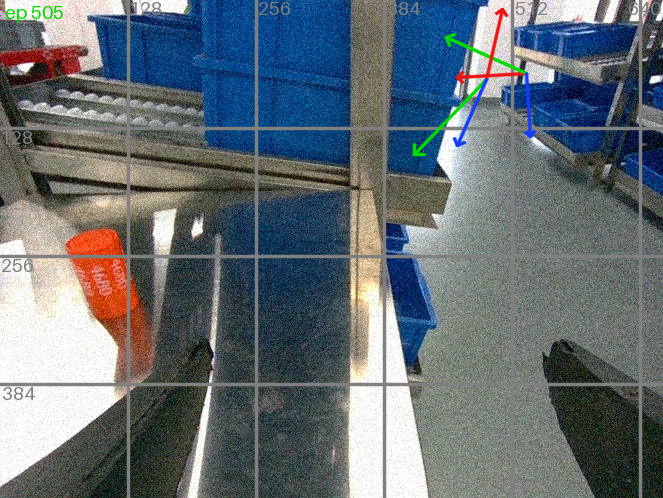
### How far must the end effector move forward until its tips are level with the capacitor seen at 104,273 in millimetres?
approximately 262 millimetres

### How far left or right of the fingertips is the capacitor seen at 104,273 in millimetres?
left by 243 millimetres

